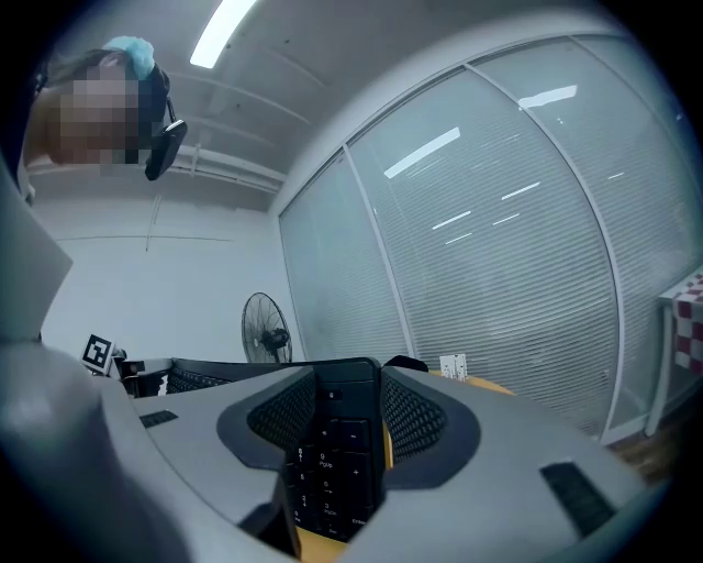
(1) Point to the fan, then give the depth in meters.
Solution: (x=264, y=324), 1.16 m
